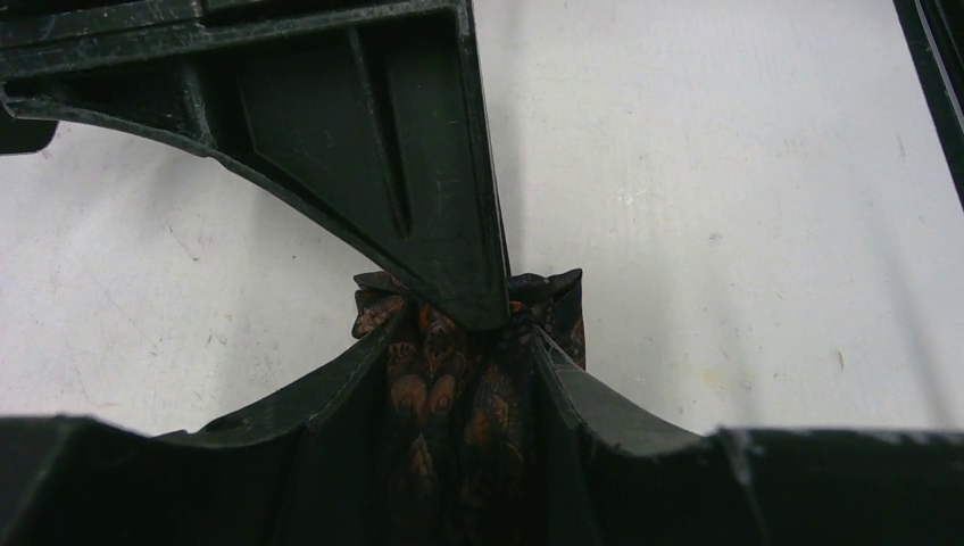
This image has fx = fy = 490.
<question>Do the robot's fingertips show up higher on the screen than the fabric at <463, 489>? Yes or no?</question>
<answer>Yes.</answer>
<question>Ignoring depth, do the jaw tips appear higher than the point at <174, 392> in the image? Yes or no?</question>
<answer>Yes.</answer>
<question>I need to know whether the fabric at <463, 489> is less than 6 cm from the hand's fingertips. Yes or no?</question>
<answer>Yes.</answer>
